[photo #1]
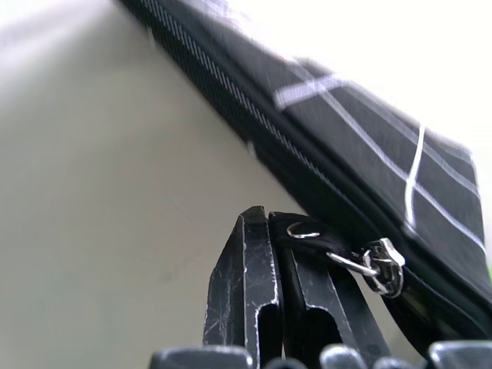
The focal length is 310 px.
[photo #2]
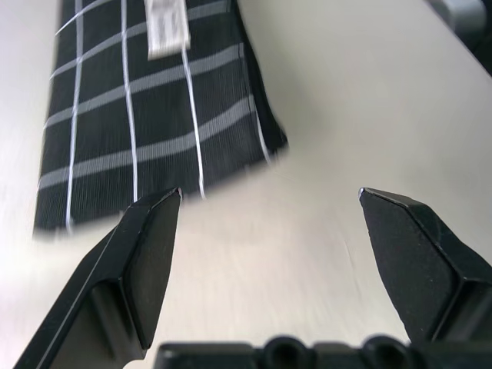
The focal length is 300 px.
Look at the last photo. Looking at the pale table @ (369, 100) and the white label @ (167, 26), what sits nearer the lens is the pale table.
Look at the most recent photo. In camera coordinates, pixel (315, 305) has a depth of 11.3 cm.
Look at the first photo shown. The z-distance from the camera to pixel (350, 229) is 7.4 cm.
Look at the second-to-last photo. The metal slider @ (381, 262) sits 6.8 cm from the camera.
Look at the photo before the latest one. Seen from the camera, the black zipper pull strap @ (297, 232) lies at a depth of 7.2 cm.
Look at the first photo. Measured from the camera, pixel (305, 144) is 8.1 cm away.
